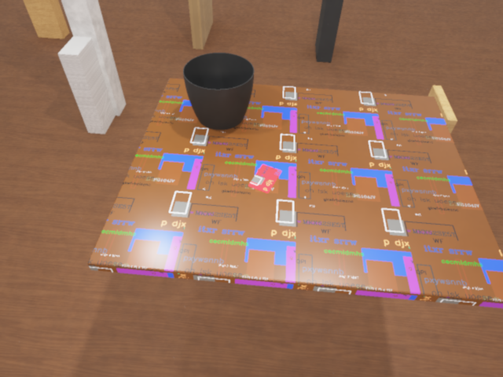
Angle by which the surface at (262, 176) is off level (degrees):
0°
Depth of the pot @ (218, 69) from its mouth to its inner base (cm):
14.4 cm
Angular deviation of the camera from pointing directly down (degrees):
42°
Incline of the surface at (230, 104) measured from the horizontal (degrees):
84°
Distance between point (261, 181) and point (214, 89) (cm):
25.2 cm
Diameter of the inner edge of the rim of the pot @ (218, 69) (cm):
18.3 cm
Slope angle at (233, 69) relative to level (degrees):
84°
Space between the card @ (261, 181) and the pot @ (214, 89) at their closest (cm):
16.0 cm
